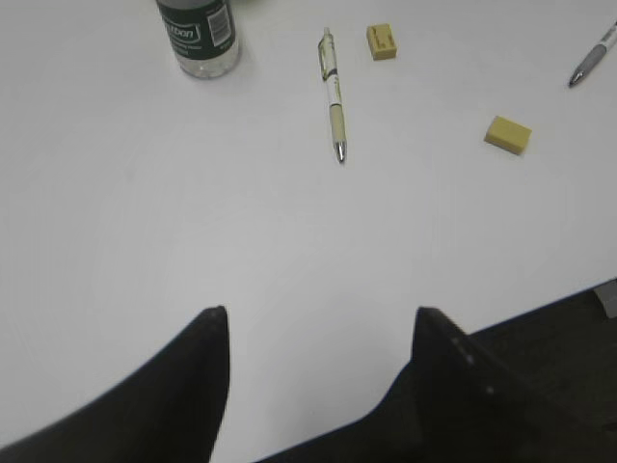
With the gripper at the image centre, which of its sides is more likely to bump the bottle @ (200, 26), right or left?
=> left
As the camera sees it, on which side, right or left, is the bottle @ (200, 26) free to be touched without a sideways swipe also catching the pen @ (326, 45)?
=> left
